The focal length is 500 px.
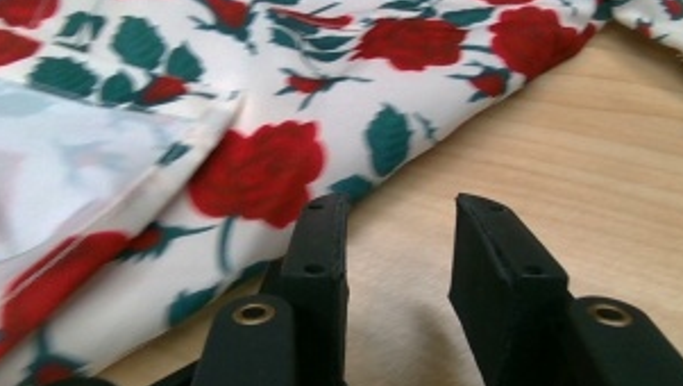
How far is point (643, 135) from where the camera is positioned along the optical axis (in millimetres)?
151

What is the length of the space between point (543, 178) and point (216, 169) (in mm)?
93

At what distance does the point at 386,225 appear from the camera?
13.4cm

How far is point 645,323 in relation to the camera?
6.3cm

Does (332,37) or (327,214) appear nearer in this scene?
(327,214)

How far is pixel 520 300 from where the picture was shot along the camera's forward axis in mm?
68

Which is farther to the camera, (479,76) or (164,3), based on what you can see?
(164,3)

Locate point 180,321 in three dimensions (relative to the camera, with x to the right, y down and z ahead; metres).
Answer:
(-0.039, 0.031, 0.120)

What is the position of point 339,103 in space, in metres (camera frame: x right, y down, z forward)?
(-0.001, -0.026, 0.141)

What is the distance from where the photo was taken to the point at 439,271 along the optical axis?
0.126 meters

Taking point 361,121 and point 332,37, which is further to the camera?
point 332,37

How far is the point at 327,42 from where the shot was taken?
17.0 cm

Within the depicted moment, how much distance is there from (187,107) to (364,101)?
0.052 metres

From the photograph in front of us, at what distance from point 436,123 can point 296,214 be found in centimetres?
4.9

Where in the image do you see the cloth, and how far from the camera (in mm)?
(218, 39), 161 mm

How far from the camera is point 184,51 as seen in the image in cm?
16.0

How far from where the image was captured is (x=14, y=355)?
0.113m

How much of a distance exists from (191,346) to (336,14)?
4.96 inches
